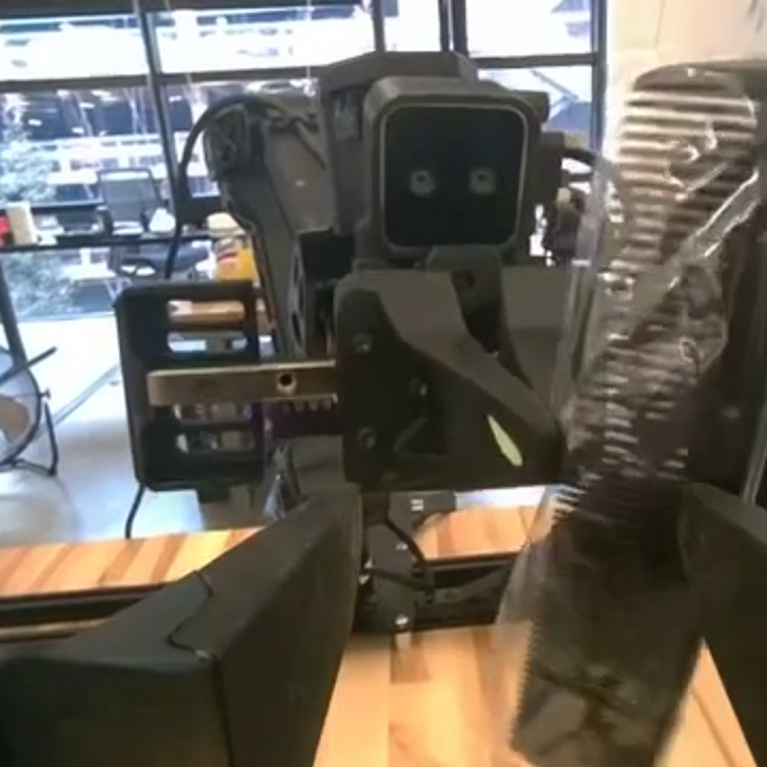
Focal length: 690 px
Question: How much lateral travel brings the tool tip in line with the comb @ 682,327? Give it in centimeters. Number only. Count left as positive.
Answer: -2.1

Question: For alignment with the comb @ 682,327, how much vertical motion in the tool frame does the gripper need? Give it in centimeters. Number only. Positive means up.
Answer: 2.9

